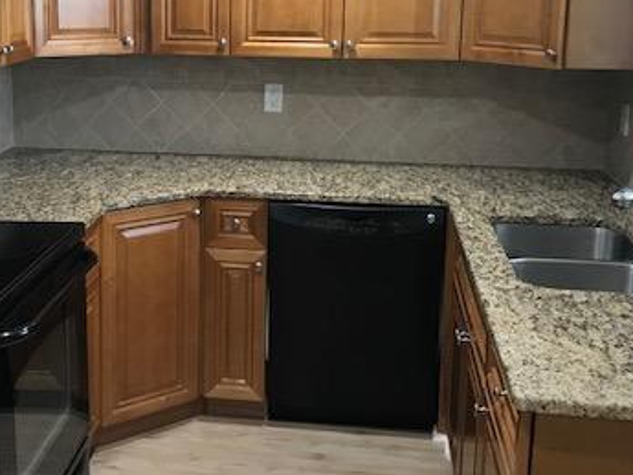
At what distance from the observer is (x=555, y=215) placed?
3212 mm

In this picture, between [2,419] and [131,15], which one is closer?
[2,419]

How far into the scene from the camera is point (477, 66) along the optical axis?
3.85 meters

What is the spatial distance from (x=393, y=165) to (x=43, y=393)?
74.5 inches

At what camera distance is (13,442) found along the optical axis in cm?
229

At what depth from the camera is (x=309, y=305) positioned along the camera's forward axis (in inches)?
136

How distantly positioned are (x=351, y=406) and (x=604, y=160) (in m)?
1.40

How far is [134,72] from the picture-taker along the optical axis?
3.90 m

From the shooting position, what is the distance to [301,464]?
339cm

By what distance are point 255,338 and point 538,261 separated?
1119mm

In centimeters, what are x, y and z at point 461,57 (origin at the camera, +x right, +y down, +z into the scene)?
(54, -67, 355)

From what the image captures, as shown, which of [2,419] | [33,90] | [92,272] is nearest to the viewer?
[2,419]

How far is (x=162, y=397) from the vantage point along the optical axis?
348cm

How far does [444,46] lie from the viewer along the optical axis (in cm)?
353

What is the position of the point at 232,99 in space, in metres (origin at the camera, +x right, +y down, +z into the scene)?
(-0.35, -0.58, 3.92)

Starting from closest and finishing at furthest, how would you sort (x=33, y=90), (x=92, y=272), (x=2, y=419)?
(x=2, y=419), (x=92, y=272), (x=33, y=90)

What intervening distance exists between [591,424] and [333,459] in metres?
1.68

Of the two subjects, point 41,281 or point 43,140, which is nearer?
point 41,281

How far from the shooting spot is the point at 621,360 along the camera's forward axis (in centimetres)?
202

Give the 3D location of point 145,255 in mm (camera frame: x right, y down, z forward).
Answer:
(-597, 65, 3282)

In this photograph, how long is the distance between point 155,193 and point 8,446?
1.24 m

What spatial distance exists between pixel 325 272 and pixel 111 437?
97 cm

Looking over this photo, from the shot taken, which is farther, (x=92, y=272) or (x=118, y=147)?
(x=118, y=147)
